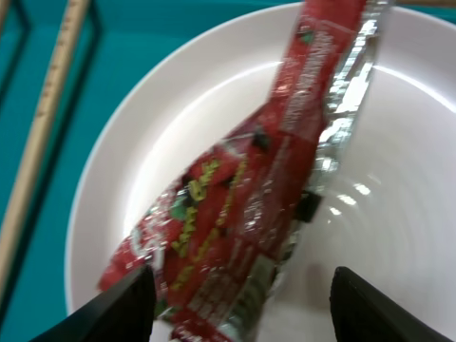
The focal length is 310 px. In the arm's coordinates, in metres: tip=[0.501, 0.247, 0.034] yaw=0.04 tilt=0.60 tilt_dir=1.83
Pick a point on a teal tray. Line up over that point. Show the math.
Teal tray: at (135, 28)
Going straight down, the gripper lands at: (246, 274)
Offset right in the picture ≈ -0.059 m
Offset up in the picture ≈ 0.111 m
Picture right, in the arm's axes = (cos(yaw), sin(yaw)) = (cos(0.04), sin(0.04)) = (0.999, 0.040)
Picture up, in the arm's axes = (-sin(yaw), cos(yaw)) = (-0.040, 0.999)
Move = offset right × picture right + offset up × picture up = -0.059 × (0.999, 0.040) + 0.111 × (-0.040, 0.999) = (-0.063, 0.109) m
Goal = tip + move = (0.501, 0.247) + (-0.063, 0.109) = (0.438, 0.356) m
Length of the move = √((-0.063)² + 0.109²) = 0.126 m
Lined up before the move (within 0.02 m)? 0.126 ≥ 0.02, so no
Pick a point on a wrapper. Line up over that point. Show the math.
Wrapper: at (213, 237)
Going straight down, the gripper lands at: (246, 274)
Offset right in the picture ≈ -0.012 m
Offset up in the picture ≈ 0.014 m
Picture right, in the arm's axes = (cos(yaw), sin(yaw)) = (cos(0.04), sin(0.04)) = (0.999, 0.040)
Picture up, in the arm's axes = (-sin(yaw), cos(yaw)) = (-0.040, 0.999)
Move = offset right × picture right + offset up × picture up = -0.012 × (0.999, 0.040) + 0.014 × (-0.040, 0.999) = (-0.013, 0.014) m
Goal = tip + move = (0.501, 0.247) + (-0.013, 0.014) = (0.488, 0.261) m
Length of the move = √((-0.013)² + 0.014²) = 0.019 m
Lined up before the move (within 0.02 m)? 0.019 < 0.02, so yes
